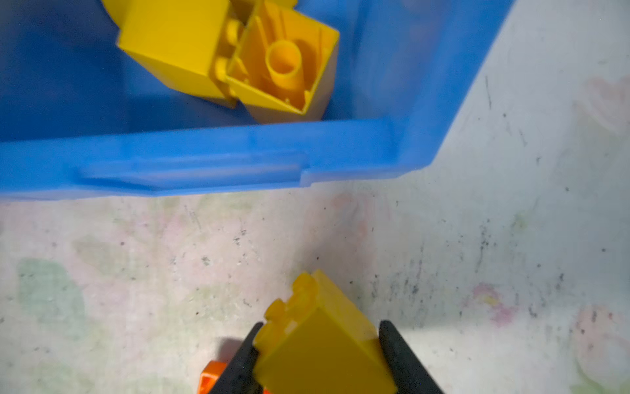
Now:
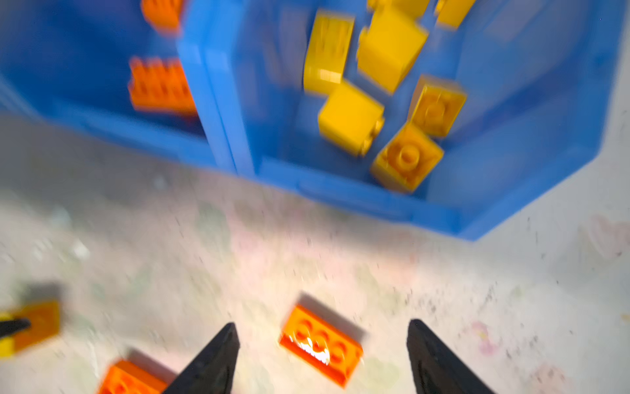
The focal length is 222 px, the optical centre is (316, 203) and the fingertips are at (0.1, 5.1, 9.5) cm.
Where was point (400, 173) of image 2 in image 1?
[276, 94]
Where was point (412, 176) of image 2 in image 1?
[302, 93]
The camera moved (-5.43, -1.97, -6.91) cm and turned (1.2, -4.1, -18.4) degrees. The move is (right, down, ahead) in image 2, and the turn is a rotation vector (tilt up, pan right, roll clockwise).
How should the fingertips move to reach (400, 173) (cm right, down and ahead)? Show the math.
Same point in image 1: (276, 94)
Lens distortion: small
Without the rotation = (276, 94) rotated by (-1.2, 4.1, 18.4) degrees = (327, 96)
Shift in y = 96 − 173 = -77 px
Pixels from centre = 96 − 203 = -107 px
Depth = (focal length × move down − pixels from centre × move ahead) / shift = (222 × (-1.97) − (-107) × (-6.91)) / (-77) = (-437.34 − 739.37) / (-77) = -1176.71 / (-77) = 15.3 cm
Right of the camera ≈ 5.8 cm
Down from the camera ≈ -1.9 cm
From the fingertips = (right, down, depth) − fingertips = (5.8, -1.9, 15.3) − (0.1, 5.1, 9.5) = (5.7, -7.0, 5.8) cm
Between the fingers? no
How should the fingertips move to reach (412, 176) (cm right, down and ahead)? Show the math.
Same point in image 1: (302, 93)
Lens distortion: small
Without the rotation = (302, 93) rotated by (-1.2, 4.1, 18.4) degrees = (352, 102)
Shift in y = 102 − 176 = -74 px
Pixels from centre = 102 − 203 = -101 px
Depth = (focal length × move down − pixels from centre × move ahead) / shift = (222 × (-1.97) − (-101) × (-6.91)) / (-74) = (-437.34 − 697.91) / (-74) = -1135.25 / (-74) = 15.3 cm
Right of the camera ≈ 6.7 cm
Down from the camera ≈ -1.7 cm
From the fingertips = (right, down, depth) − fingertips = (6.7, -1.7, 15.3) − (0.1, 5.1, 9.5) = (6.6, -6.8, 5.8) cm
Between the fingers? no
